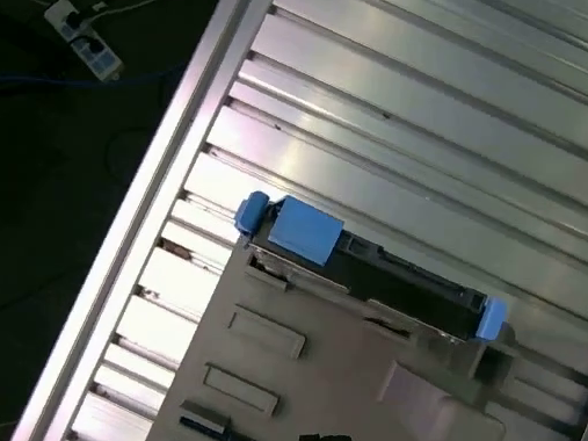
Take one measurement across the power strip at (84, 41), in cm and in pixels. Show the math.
True span ~ 7.0 cm
Edges: (74, 50), (95, 32)
Span in the image = sqrt((95 - 74)**2 + (50 - 32)**2) = 28 px
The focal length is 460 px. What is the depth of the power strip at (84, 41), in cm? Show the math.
Depth = focal length * true span / span in the image = 460 * 7.0 / 28 = 115.0 cm
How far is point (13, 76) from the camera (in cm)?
114.9
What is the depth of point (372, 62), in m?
0.35
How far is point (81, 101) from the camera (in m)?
1.18
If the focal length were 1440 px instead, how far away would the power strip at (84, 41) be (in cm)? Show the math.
Depth = focal length * true span / span in the image = 1440 * 7.0 / 28 = 360.0 cm
